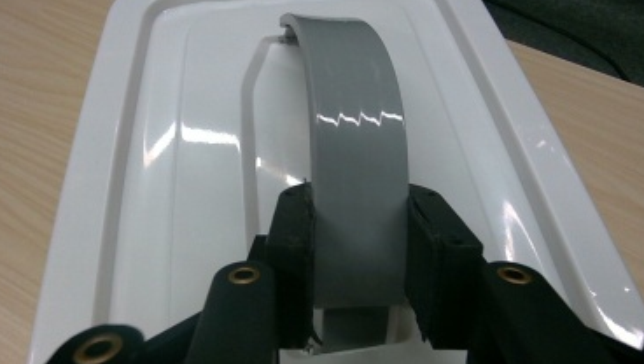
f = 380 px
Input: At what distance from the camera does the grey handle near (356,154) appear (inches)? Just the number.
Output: 3.7
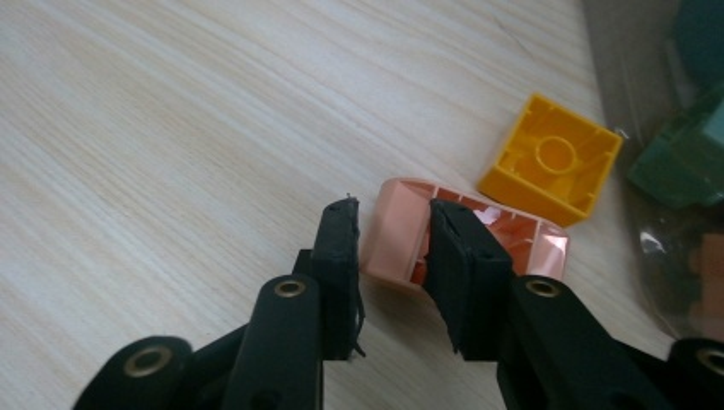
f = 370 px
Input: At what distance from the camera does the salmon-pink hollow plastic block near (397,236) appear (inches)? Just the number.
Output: 3.8
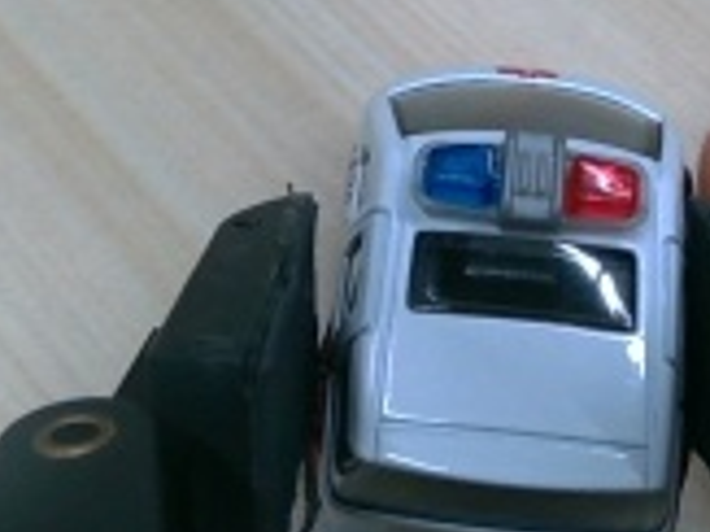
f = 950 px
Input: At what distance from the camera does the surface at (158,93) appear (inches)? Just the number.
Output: 5.5
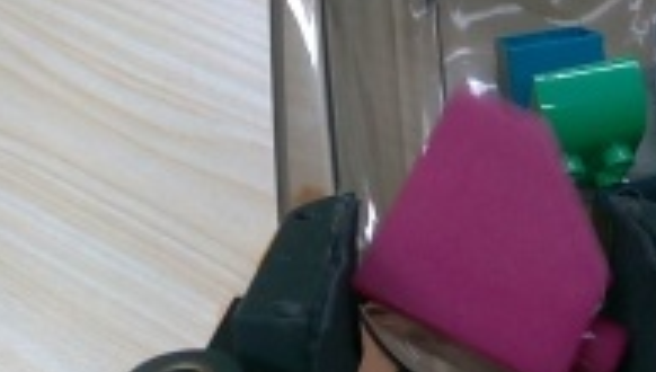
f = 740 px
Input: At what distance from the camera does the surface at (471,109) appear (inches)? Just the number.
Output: 3.6
